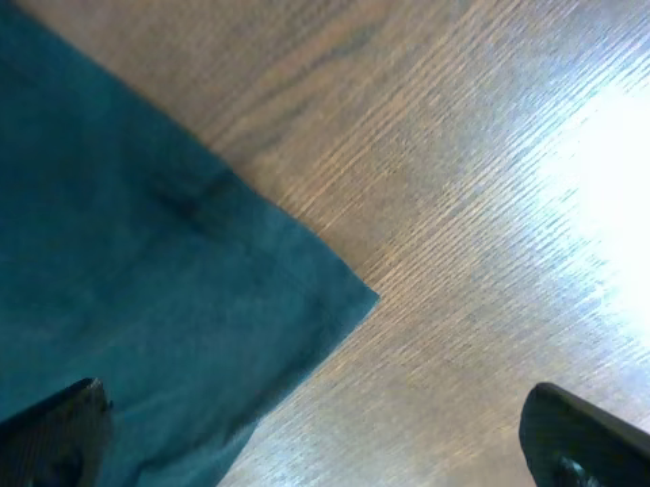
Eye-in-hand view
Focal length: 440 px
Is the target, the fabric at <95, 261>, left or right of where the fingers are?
Left.
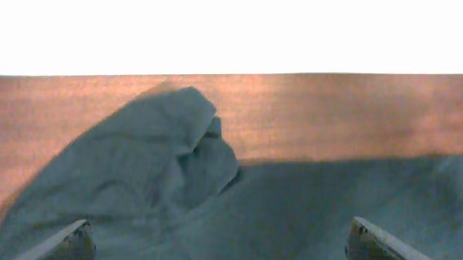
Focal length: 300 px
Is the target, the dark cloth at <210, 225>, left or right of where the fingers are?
Left.
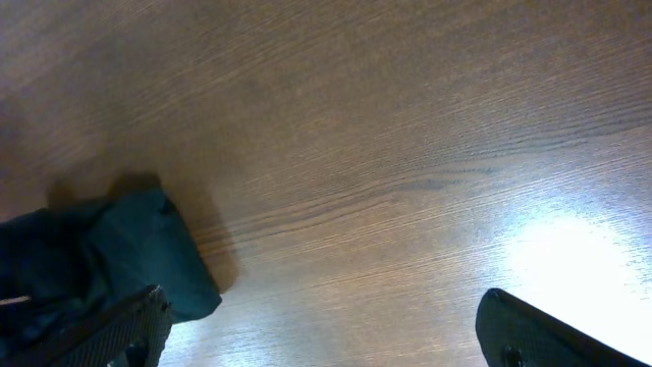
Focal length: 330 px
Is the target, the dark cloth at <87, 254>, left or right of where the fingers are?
Left.
